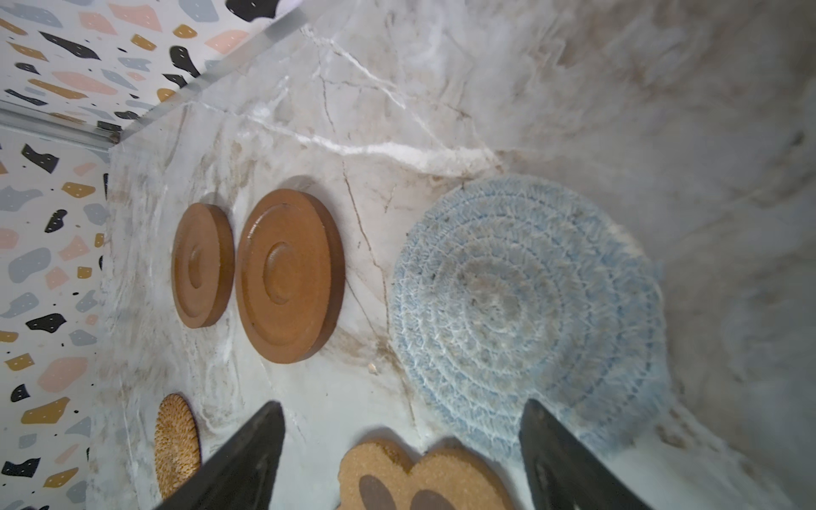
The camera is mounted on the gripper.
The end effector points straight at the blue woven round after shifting 4.6 cm to the right and 2.3 cm up.
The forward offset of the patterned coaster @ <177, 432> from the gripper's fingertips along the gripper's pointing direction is 11.5 cm.
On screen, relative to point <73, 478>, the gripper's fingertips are higher.
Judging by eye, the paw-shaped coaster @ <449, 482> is 12.3 cm from the camera.
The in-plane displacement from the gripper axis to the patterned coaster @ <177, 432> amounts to 22.4 cm to the left and 18.8 cm down.
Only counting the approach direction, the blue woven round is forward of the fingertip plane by 2.7 cm.
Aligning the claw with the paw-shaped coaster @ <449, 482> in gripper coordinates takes 2.0 cm to the right and 4.9 cm down.
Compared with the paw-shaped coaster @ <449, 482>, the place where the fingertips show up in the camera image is higher.
